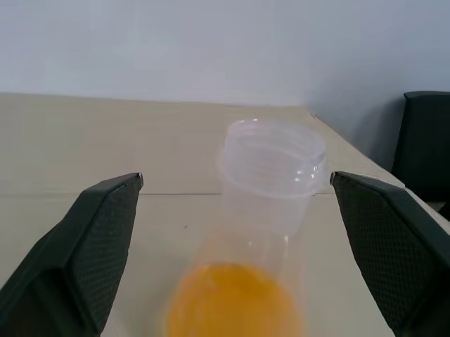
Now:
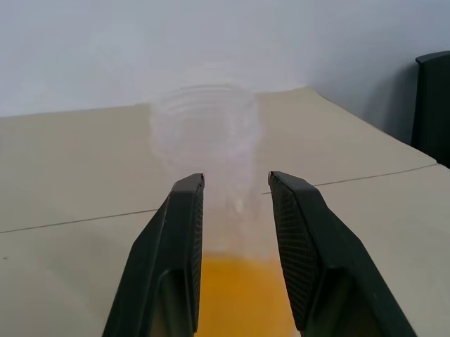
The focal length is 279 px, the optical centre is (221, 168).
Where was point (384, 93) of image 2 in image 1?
[373, 120]
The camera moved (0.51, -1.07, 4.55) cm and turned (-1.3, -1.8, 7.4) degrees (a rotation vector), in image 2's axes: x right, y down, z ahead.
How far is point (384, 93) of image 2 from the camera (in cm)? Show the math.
Match in image 1: (373, 120)
Lens distortion: small
With the camera's turn undone = (373, 120) rotated by (1.3, 1.8, -7.4) degrees = (377, 92)
Disparity in x = 377 - 384 = -7 px, too small to triangulate
Estimated depth ~ 77.7 cm
